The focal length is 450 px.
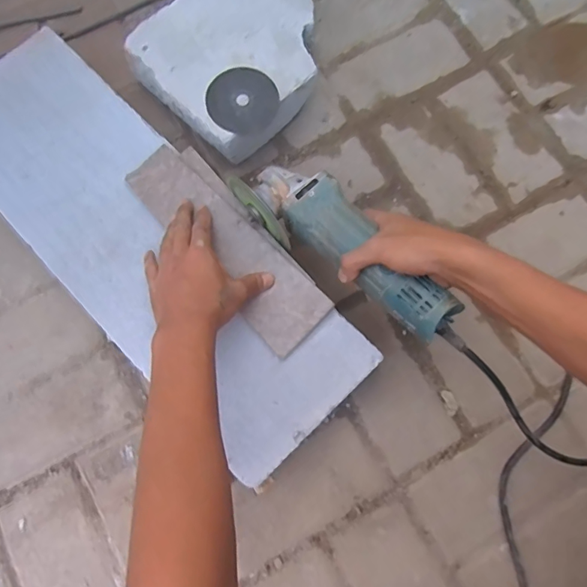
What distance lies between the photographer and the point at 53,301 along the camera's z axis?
56.7cm

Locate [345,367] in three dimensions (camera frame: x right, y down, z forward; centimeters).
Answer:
(5.6, 8.0, 47.9)

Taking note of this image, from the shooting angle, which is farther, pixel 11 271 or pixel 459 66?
pixel 459 66

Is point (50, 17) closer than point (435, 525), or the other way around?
point (435, 525)

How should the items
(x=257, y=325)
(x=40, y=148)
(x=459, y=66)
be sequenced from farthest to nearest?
(x=459, y=66) → (x=40, y=148) → (x=257, y=325)

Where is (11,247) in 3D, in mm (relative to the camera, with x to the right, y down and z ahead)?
(-363, -58, 580)

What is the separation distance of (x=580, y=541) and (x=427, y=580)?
0.181 m

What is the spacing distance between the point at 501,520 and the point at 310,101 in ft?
1.898

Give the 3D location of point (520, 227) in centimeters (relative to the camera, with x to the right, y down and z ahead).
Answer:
(30.0, -8.7, 59.1)

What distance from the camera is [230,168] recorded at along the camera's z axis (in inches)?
24.01

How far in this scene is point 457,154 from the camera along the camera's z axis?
61.2cm

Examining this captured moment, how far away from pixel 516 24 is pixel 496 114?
149 mm

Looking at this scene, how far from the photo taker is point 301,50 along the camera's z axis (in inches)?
22.25

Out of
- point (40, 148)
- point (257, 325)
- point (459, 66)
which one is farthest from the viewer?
point (459, 66)

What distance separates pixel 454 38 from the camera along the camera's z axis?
64.5 centimetres

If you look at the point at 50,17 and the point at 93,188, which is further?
the point at 50,17

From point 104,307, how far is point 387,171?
15.71 inches

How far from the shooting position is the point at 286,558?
1.656 feet

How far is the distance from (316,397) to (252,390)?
0.069 metres

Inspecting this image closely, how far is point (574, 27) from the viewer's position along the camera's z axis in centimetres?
65.0

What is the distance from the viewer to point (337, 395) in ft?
1.555

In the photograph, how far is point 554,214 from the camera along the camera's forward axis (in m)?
0.595

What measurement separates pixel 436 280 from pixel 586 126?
0.400 m
